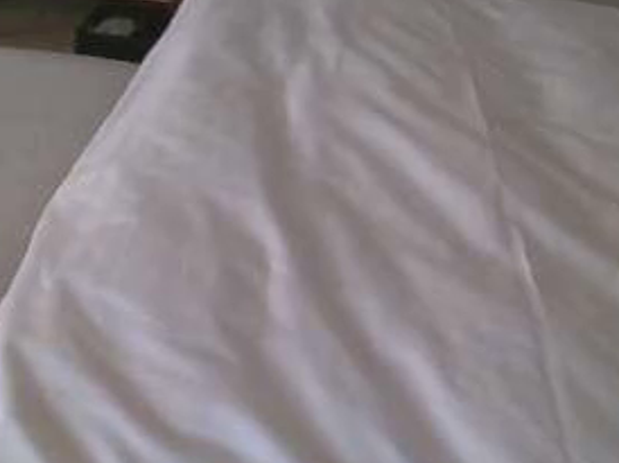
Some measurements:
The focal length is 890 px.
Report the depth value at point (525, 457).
About 0.538 m.

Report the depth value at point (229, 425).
About 0.524 m.

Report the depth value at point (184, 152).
About 0.872 m.

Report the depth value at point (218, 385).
About 0.556 m.

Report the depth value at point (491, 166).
About 0.888 m.

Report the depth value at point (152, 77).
About 1.095 m.

